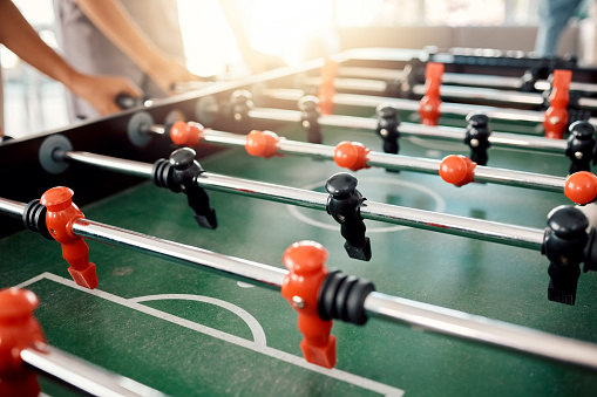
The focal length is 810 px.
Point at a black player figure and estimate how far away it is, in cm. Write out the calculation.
Pixel: (564, 252)
Edge pixels: (562, 302), (568, 206)
Size in pixels = √((568 − 562)² + (302 − 206)²) = 96 px
Actual size ≈ 9.4 cm
Depth = focal length × actual size / size in pixels = 810 × 9.4 / 96 = 79.3 cm
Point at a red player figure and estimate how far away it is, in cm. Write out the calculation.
Pixel: (307, 300)
Edge pixels: (299, 241), (321, 365)
Size in pixels = √((321 − 299)² + (365 − 241)²) = 126 px
Actual size ≈ 11.5 cm
Depth = focal length × actual size / size in pixels = 810 × 11.5 / 126 = 73.9 cm
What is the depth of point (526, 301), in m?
0.947
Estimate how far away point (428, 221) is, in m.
0.884
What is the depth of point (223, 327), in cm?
91.7
